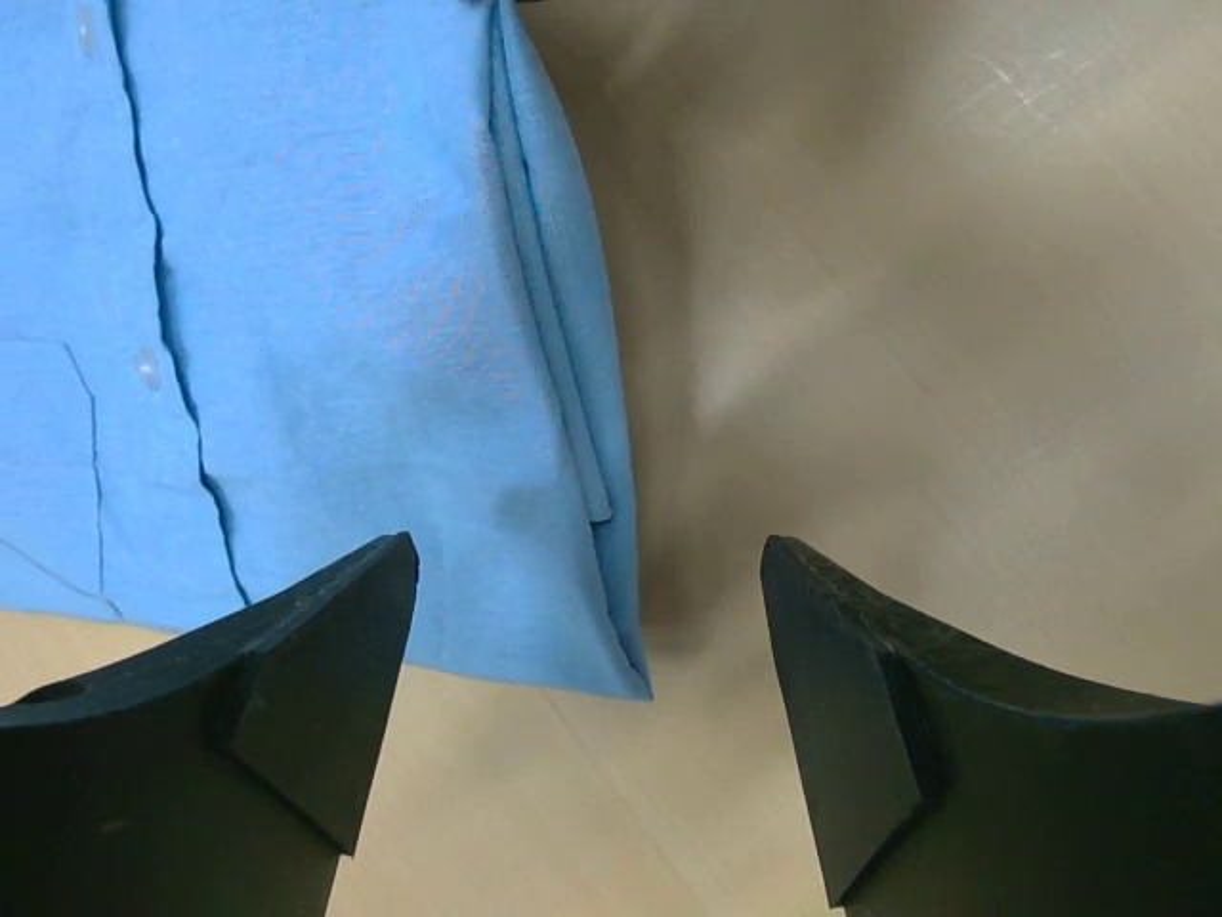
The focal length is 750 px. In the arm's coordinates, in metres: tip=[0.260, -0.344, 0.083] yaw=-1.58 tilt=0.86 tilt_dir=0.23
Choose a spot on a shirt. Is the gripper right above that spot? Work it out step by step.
Shirt: pixel (327, 287)
Where the gripper would land: (640, 521)
Gap right in the image ≈ -0.073 m
Gap up in the image ≈ 0.058 m
Image right, in the arm's axes = (cos(yaw), sin(yaw)) = (cos(-1.58), sin(-1.58)) = (-0.009, -1.000)
Image up, in the arm's axes = (-sin(yaw), cos(yaw)) = (1.000, -0.009)
Move = gap right * image right + gap up * image up = -0.073 * (-0.009, -1.000) + 0.058 * (1.000, -0.009) = (0.059, 0.072) m
Goal = tip + move = (0.260, -0.344) + (0.059, 0.072) = (0.319, -0.272) m
Distance to move = sqrt(0.059^2 + 0.072^2) = 0.093 m
Lined up (within 0.02 m)? 0.093 >= 0.02, so no
